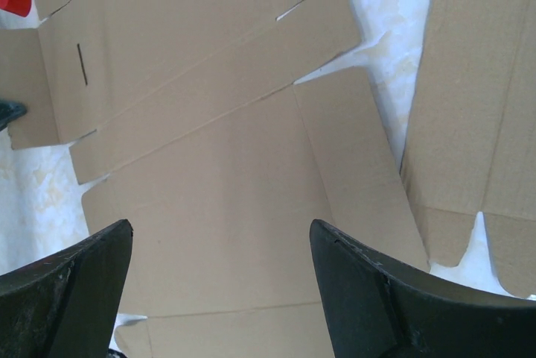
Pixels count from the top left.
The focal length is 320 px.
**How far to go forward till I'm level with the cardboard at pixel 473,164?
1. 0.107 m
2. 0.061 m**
2

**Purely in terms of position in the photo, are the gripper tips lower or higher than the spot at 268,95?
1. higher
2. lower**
2

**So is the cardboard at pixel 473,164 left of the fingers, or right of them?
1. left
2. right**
2

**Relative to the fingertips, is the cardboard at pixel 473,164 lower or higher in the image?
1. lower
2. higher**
2

